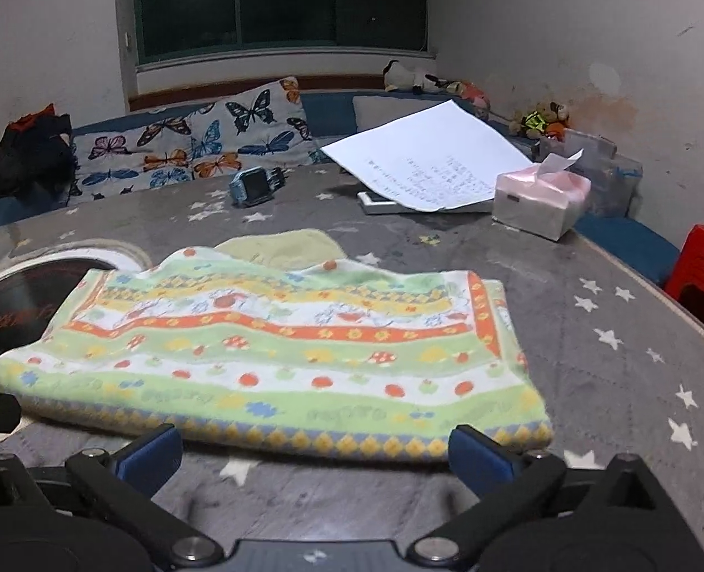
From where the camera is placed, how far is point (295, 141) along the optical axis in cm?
189.6

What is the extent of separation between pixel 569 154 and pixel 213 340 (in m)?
1.738

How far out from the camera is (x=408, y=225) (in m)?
0.428

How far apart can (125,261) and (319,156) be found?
1.732 metres

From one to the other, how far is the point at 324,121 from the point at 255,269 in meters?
1.908

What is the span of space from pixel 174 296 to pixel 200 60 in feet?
8.159

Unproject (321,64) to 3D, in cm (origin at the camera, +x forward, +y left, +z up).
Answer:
(240.0, 16.7, 143.7)

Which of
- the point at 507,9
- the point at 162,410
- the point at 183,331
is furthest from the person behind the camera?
the point at 507,9

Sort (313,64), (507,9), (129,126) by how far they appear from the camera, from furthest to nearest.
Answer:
(313,64) > (507,9) > (129,126)

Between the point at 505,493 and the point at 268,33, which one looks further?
the point at 268,33

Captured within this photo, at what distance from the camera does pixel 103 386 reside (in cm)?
17.6

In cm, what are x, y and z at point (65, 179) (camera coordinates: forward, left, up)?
(154.3, 130.3, 53.7)

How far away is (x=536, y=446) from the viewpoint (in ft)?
0.544

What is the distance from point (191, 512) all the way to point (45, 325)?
229 millimetres

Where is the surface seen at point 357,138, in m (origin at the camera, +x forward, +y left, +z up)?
(0.523, -0.010, 0.195)

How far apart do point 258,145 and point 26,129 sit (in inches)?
45.22

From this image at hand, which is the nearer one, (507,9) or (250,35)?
(507,9)

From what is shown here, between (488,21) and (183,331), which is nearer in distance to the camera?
(183,331)

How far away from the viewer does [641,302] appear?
312 mm

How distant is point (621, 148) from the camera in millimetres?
1489

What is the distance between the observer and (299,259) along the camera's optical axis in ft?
1.038

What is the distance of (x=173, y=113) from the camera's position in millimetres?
1747

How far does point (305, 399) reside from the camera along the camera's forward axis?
0.183m
